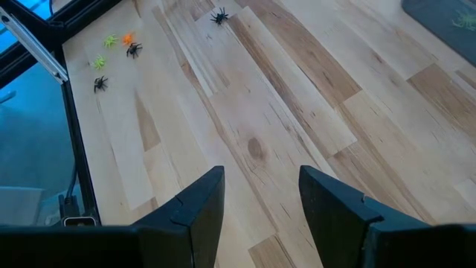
Question: Approaching the dark spider at 220,17 to sweep it over to the green spider at 463,24: come at it from the left or right, in camera terms?
Answer: Left

Question: For an observer way out past the dark spider at 220,17 and the green spider at 463,24, facing the camera, which would be the background object, the dark spider at 220,17 or the green spider at 463,24?
Answer: The green spider

Question: If you ran np.flipud on the photo, which side would the green spider at 463,24 appear on, left or right?
Answer: Right

